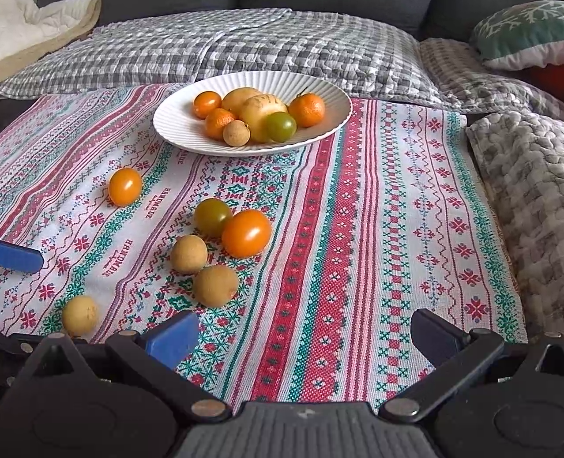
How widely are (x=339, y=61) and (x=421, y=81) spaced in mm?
122

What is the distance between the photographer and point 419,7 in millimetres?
691

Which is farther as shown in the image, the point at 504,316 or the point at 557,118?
the point at 557,118

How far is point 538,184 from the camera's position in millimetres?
235

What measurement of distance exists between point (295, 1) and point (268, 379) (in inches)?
37.67

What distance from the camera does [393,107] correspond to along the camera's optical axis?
0.367m

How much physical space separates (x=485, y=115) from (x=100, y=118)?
53.0cm

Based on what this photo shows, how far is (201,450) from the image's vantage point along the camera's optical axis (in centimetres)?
4.4

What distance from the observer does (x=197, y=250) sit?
0.216 metres

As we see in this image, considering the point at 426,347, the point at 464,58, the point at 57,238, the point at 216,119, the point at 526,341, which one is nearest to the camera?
the point at 426,347

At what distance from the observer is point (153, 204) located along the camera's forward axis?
285mm

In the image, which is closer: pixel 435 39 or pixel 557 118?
pixel 557 118

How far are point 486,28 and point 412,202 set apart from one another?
0.475m

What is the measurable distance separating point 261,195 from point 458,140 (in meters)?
0.254

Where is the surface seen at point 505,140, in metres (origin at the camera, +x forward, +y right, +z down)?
(0.300, 0.251, -0.103)

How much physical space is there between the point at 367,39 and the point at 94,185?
55.3 centimetres

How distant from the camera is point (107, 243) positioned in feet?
0.814

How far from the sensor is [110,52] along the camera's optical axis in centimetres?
51.5

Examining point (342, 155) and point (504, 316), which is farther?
point (342, 155)

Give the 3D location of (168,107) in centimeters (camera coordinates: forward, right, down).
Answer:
(34.6, -13.2, -14.0)

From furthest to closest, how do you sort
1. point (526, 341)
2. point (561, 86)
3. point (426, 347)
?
1. point (561, 86)
2. point (526, 341)
3. point (426, 347)

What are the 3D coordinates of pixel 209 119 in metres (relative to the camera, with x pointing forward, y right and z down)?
(0.320, -0.076, -0.112)

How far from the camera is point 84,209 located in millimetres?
273
